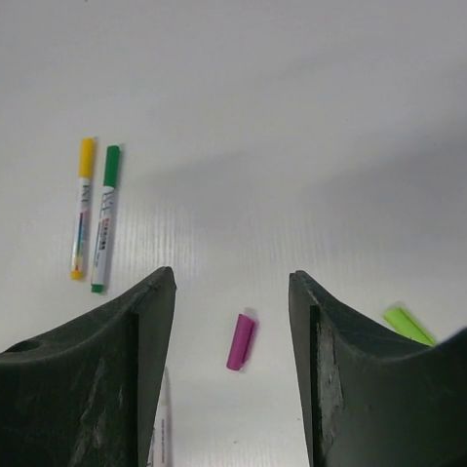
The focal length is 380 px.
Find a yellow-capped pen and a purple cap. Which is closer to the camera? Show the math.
Yellow-capped pen: pixel (88, 145), depth ≈ 38.3 cm
Purple cap: pixel (246, 326), depth ≈ 29.1 cm
Comparison: 29.1 < 38.3
Answer: purple cap
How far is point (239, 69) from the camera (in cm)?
35.8
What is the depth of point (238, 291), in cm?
30.7
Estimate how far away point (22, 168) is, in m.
0.411
